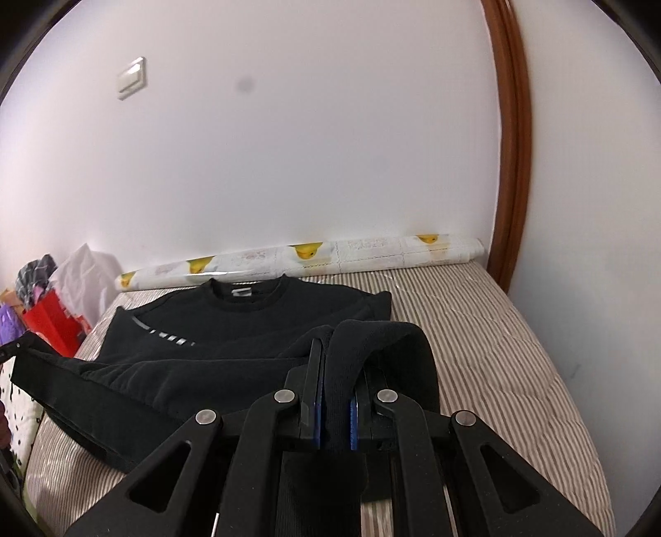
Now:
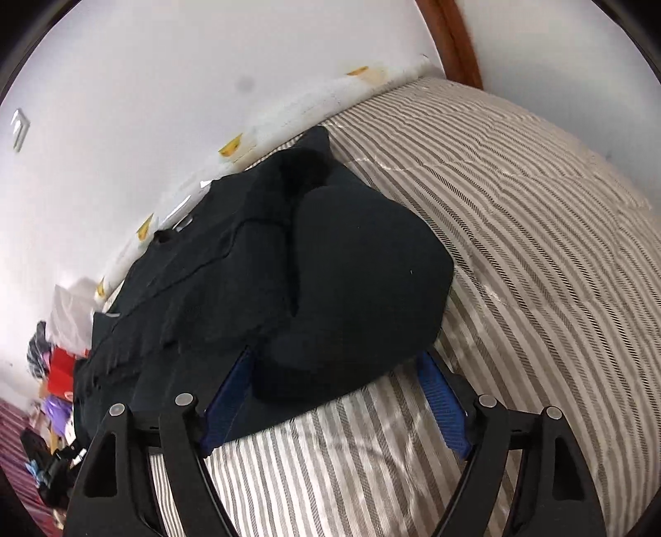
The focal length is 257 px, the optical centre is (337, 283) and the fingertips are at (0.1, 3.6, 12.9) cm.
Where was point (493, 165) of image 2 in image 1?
[484, 376]
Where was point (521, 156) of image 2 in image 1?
[504, 373]
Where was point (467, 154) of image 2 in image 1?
[473, 361]
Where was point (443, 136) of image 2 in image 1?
[464, 339]
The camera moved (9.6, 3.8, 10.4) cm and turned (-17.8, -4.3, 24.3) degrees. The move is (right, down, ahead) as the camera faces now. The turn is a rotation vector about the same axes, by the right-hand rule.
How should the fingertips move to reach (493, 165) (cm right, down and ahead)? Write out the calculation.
Match in image 1: (484, 376)
Lens distortion: too large to triangulate
Estimated depth ≈ 16.2 cm
Right of the camera ≈ 12.5 cm
Down from the camera ≈ -9.4 cm
Offset = (right, down, depth) - fingertips = (12.5, -9.4, 16.2) - (0.1, 3.6, 12.9) = (12.4, -13.0, 3.3) cm
Would closing now pinch that exact spot? no
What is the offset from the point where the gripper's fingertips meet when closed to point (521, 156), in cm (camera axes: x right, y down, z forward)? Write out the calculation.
Match in image 1: (504, 373)
Lens distortion: too large to triangulate
Estimated depth ≈ 15.3 cm
Right of the camera ≈ 15.3 cm
Down from the camera ≈ -10.6 cm
Offset = (right, down, depth) - fingertips = (15.3, -10.6, 15.3) - (0.1, 3.6, 12.9) = (15.2, -14.2, 2.4) cm
Would closing now pinch that exact spot? no
